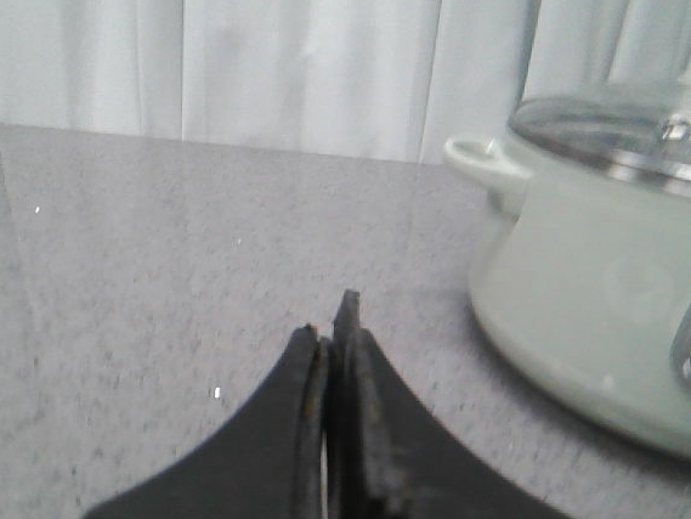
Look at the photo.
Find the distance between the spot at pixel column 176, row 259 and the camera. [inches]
18.1 in

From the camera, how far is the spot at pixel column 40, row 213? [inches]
20.6 in

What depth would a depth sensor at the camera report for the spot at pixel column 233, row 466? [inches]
2.7 in

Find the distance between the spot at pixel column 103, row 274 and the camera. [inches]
16.9 in

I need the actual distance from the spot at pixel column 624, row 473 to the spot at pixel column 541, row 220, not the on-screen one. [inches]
4.9 in

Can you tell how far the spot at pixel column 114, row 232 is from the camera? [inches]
19.6 in

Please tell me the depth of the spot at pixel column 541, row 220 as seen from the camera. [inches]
11.8 in

